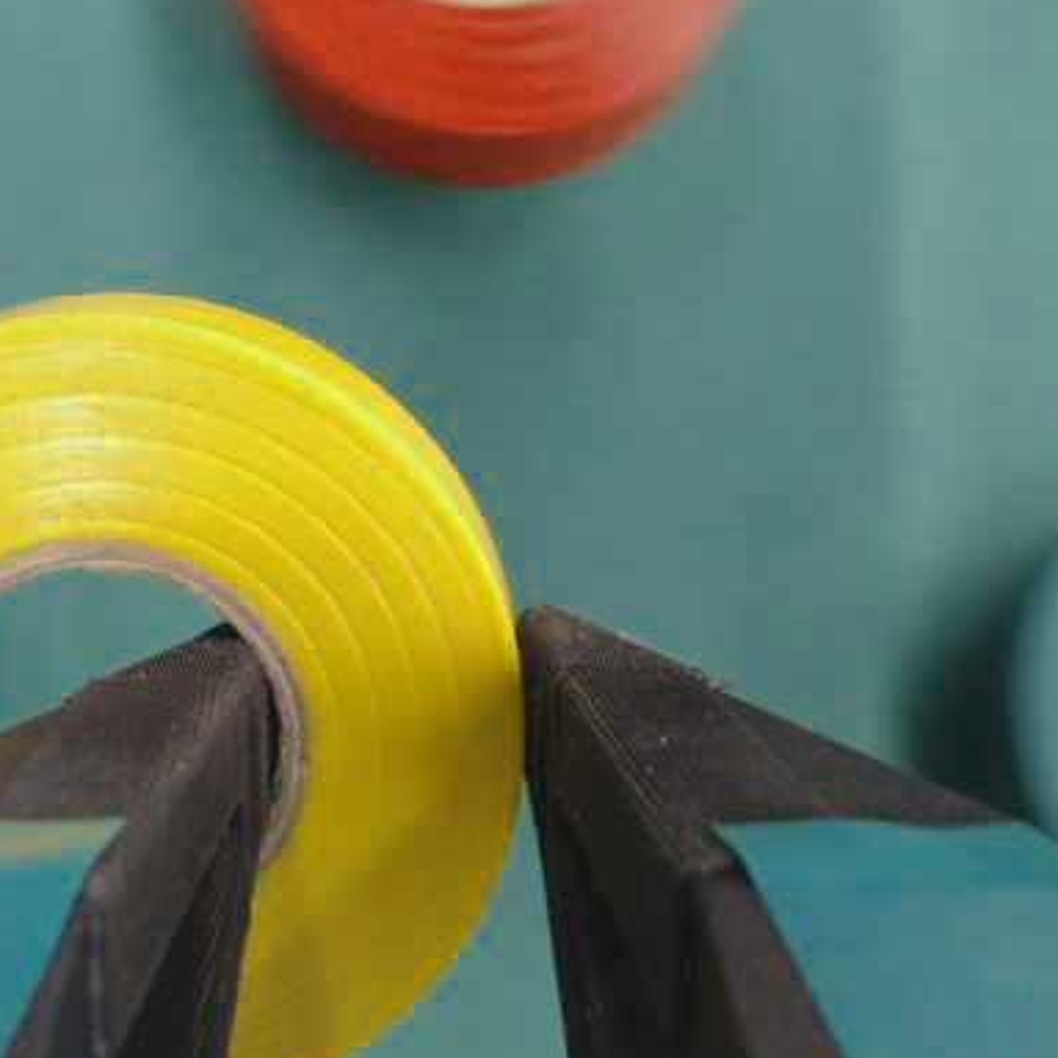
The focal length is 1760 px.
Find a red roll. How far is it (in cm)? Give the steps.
Position in the image: (440, 78)
Opposite edges: (272, 63), (697, 63)
Span in pixels = 697 - 272 = 425 px
True span: about 5.9 cm
Distance = focal length * true span / span in pixels = 1760 * 5.9 / 425 = 24.4 cm
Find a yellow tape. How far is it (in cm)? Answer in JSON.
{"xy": [169, 437], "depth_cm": 13.0}
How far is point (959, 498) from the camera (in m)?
0.251
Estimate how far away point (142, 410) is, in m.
0.129
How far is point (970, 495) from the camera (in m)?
0.252
